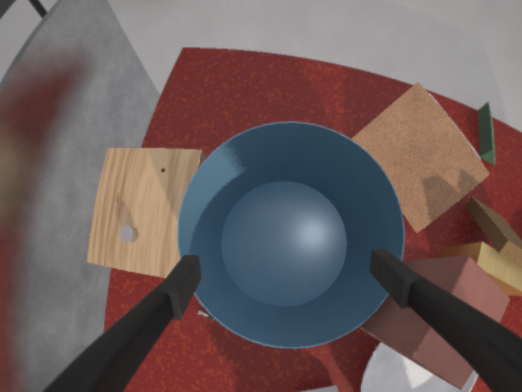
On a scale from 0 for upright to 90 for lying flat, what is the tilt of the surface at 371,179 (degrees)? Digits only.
4
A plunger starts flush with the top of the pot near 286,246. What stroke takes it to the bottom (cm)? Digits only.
13
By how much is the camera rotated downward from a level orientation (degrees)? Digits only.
75
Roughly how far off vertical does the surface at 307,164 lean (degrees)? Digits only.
6
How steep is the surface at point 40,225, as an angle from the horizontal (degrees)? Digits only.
90
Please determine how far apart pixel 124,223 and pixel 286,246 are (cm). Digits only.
19
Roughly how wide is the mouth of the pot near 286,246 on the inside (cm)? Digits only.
18
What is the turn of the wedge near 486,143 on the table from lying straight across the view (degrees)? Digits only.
71
